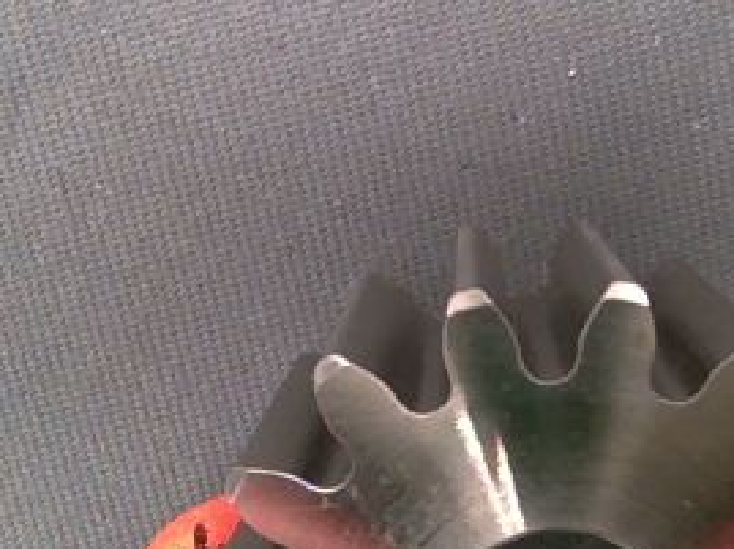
Now determine: point x=233, y=116 or point x=574, y=438, which is farther from the camera?
Answer: Point x=233, y=116
Tell me the distance from the viewpoint to point x=315, y=203.
Answer: Around 11.3 cm
Depth estimate for point x=560, y=137, please.
Answer: Around 11.0 cm
What's the camera depth reading for point x=530, y=271?
Answer: Around 11.2 cm
Could you estimate how far point x=418, y=121 is from the camera?
Answer: Around 11.0 cm
